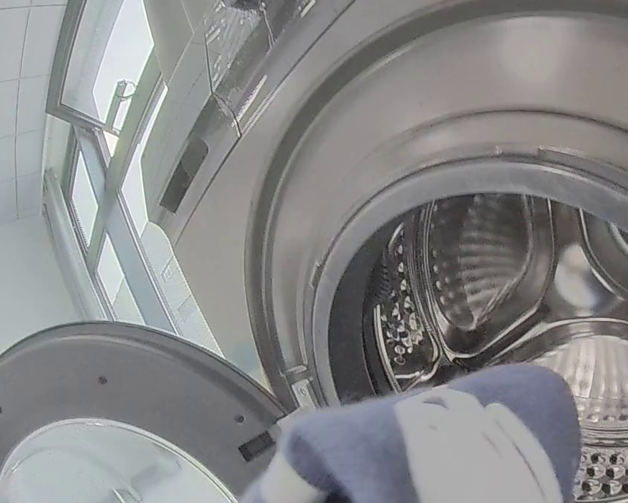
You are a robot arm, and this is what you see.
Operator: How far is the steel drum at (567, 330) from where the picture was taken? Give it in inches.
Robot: 16.2
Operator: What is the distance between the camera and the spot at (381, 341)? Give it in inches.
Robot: 14.1
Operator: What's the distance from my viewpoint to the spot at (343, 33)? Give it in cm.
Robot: 20.5
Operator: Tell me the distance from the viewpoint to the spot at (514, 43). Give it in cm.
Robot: 14.6
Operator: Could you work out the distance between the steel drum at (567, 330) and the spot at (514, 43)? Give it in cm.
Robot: 40.4
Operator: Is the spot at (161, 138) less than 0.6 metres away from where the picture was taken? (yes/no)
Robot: yes
